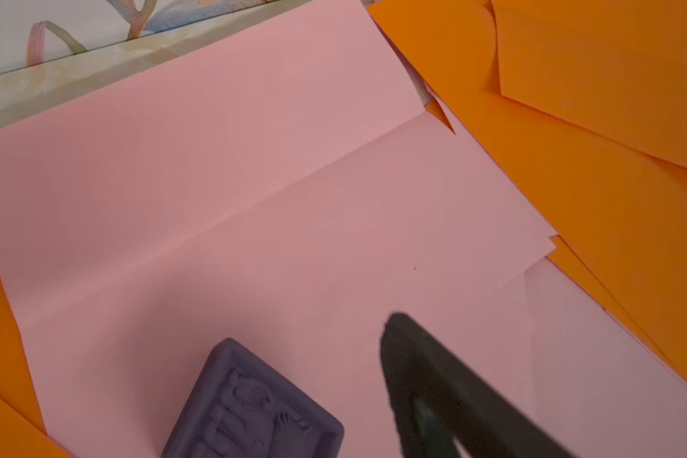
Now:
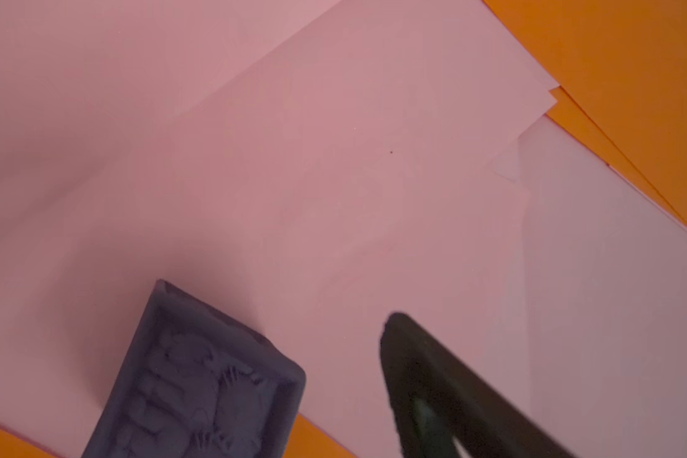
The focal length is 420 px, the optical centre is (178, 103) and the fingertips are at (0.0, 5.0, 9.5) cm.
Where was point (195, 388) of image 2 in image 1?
[255, 422]
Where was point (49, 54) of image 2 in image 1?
[145, 148]
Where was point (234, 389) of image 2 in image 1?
[286, 430]
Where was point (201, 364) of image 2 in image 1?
[260, 405]
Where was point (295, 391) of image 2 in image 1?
[335, 440]
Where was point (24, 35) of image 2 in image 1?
[129, 130]
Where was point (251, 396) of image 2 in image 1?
[300, 439]
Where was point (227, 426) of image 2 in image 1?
out of view
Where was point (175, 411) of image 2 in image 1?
[239, 439]
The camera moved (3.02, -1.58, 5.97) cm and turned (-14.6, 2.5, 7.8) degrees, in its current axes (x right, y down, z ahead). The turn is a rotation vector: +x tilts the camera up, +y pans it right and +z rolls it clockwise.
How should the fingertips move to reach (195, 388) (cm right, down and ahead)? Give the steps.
Same point in image 1: (255, 422)
Lens distortion: small
With the camera's turn undone = (255, 422) rotated by (14.6, -2.5, -7.8) degrees = (257, 267)
Shift in y = 267 - 388 = -121 px
Pixels from centre = 267 - 103 = 164 px
Depth = (focal length * move down - pixels from centre * move ahead) / shift = (420 * (-1.58) - 164 * 5.97) / (-121) = (-663.6 - 979.08) / (-121) = -1642.68 / (-121) = 13.6 cm
Right of the camera ~ 0.6 cm
Down from the camera ~ 8.7 cm
From the fingertips = (right, down, depth) - fingertips = (0.6, 8.7, 13.6) - (0.0, 5.0, 9.5) = (0.6, 3.7, 4.1) cm
Between the fingers? no
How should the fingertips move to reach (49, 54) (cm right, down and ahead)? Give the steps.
Same point in image 1: (145, 148)
Lens distortion: small
With the camera's turn undone = (145, 148) rotated by (14.6, -2.5, -7.8) degrees = (125, 46)
Shift in x = 125 - 49 = 76 px
Pixels from centre = 125 - 178 = -53 px
Depth = (focal length * move right - pixels from centre * move ahead) / shift = (420 * 3.02 - (-53) * 5.97) / 76 = (1268.4 - (-316.41)) / 76 = 1584.81 / 76 = 20.9 cm
Right of the camera = (x - centre x) * depth / focal length = (49 - 178) * 20.9 / 420 = -6.4 cm
Down from the camera = (y - centre y) * depth / focal length = (54 - 103) * 20.9 / 420 = -2.4 cm
From the fingertips = (right, down, depth) - fingertips = (-6.4, -2.4, 20.9) - (0.0, 5.0, 9.5) = (-6.4, -7.4, 11.4) cm
Between the fingers? no
